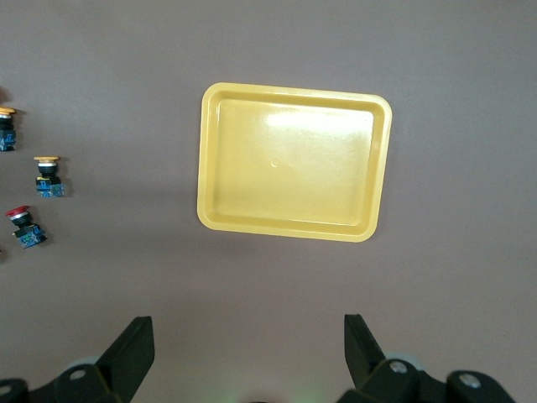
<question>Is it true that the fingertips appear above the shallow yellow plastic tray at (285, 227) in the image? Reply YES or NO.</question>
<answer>NO</answer>
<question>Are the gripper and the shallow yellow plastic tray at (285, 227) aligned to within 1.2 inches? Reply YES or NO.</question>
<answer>NO</answer>
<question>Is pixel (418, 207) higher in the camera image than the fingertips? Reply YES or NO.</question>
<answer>YES</answer>
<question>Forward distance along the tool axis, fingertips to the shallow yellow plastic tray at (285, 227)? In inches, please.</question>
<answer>17.4</answer>
